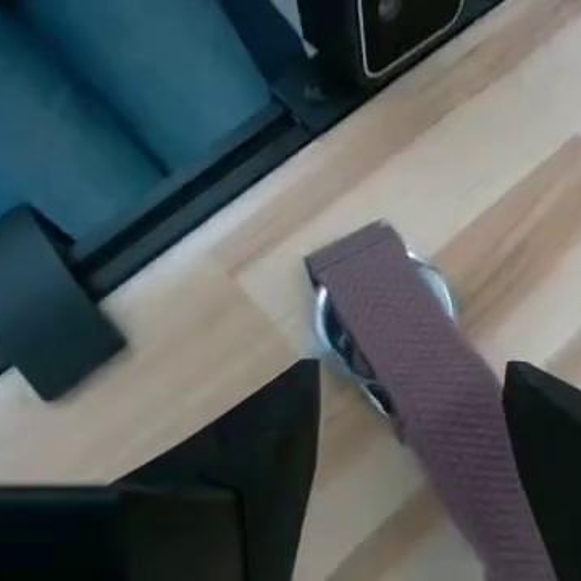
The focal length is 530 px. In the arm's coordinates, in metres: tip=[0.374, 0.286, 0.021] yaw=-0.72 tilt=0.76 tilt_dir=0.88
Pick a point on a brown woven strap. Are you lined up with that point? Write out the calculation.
Brown woven strap: pixel (410, 363)
Spot straight below the gripper: (411, 392)
Offset right in the image ≈ 0.000 m
Offset up in the image ≈ 0.006 m
Image right, in the arm's axes = (cos(yaw), sin(yaw)) = (cos(-0.72), sin(-0.72)) = (0.752, -0.659)
Image up, in the arm's axes = (-sin(yaw), cos(yaw)) = (0.659, 0.752)
Move = offset right × image right + offset up × image up = 0.000 × (0.752, -0.659) + 0.006 × (0.659, 0.752) = (0.004, 0.005) m
Target = tip + move = (0.374, 0.286) + (0.004, 0.005) = (0.378, 0.291) m
Length of the move = √(0.004² + 0.005²) = 0.006 m
Lined up (within 0.02 m)? 0.006 < 0.02, so yes
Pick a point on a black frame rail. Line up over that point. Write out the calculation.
Black frame rail: pixel (170, 192)
Spot straight below the gripper: (411, 392)
Offset right in the image ≈ -0.071 m
Offset up in the image ≈ 0.066 m
Image right, in the arm's axes = (cos(yaw), sin(yaw)) = (cos(-0.72), sin(-0.72)) = (0.752, -0.659)
Image up, in the arm's axes = (-sin(yaw), cos(yaw)) = (0.659, 0.752)
Move = offset right × image right + offset up × image up = -0.071 × (0.752, -0.659) + 0.066 × (0.659, 0.752) = (-0.010, 0.096) m
Target = tip + move = (0.374, 0.286) + (-0.010, 0.096) = (0.364, 0.382) m
Length of the move = √((-0.010)² + 0.096²) = 0.097 m
Lined up already (within 0.02 m)? 0.097 ≥ 0.02, so no
